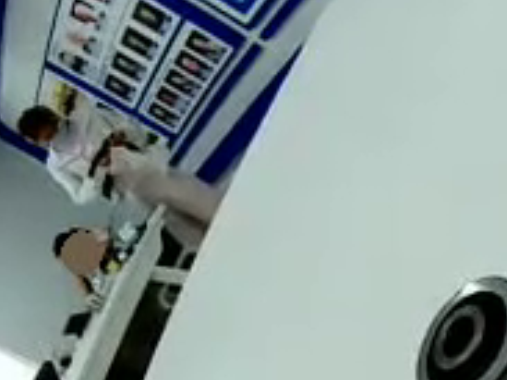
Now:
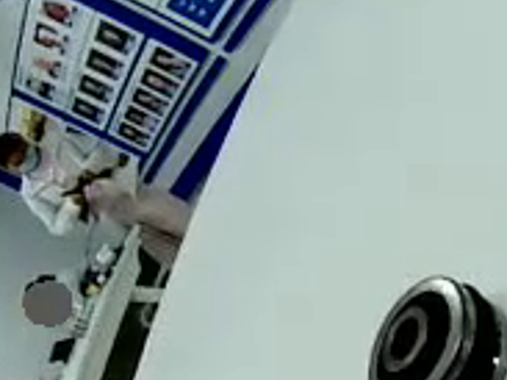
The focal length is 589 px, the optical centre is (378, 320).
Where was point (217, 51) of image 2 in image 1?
[253, 38]
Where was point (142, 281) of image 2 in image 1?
[164, 261]
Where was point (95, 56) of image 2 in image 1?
[130, 34]
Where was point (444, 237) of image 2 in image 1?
[496, 240]
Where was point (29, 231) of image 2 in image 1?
[53, 202]
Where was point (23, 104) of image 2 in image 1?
[55, 76]
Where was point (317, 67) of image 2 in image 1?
[361, 61]
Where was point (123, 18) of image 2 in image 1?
out of view
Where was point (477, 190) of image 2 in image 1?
out of view
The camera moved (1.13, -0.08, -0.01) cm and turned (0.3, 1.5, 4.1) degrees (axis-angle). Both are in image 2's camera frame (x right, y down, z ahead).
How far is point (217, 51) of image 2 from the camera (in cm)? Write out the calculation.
Same point in image 1: (253, 38)
Lens distortion: too large to triangulate
Depth by eye ~ 261.9 cm
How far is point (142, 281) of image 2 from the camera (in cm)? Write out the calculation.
Same point in image 1: (164, 261)
Lens distortion: too large to triangulate
Depth by eye ~ 197.5 cm
